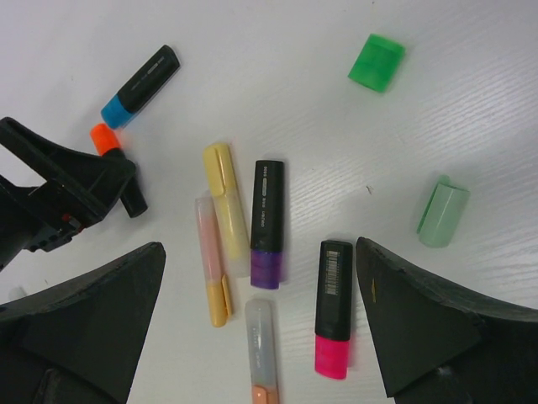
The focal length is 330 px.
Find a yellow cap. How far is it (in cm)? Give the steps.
Position in the image: (217, 157)
Endpoints: (214, 144), (224, 192)
Apparent size = √((224 − 214)² + (192 − 144)²) = 49 px
True size ≈ 4.1 cm
Depth = focal length × true size / apparent size = 330 × 4.1 / 49 = 27.6 cm
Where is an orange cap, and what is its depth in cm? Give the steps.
Position in the image: (105, 140)
Endpoints: (93, 143), (114, 134)
Apparent size = √((114 − 93)² + (143 − 134)²) = 23 px
True size ≈ 2.4 cm
Depth = focal length × true size / apparent size = 330 × 2.4 / 23 = 34.4 cm
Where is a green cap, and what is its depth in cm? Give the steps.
Position in the image: (380, 58)
Endpoints: (360, 53), (395, 71)
Apparent size = √((395 − 360)² + (71 − 53)²) = 39 px
True size ≈ 2.6 cm
Depth = focal length × true size / apparent size = 330 × 2.6 / 39 = 22.0 cm
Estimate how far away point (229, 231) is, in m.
0.285
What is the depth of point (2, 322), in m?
0.062
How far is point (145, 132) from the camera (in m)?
0.337
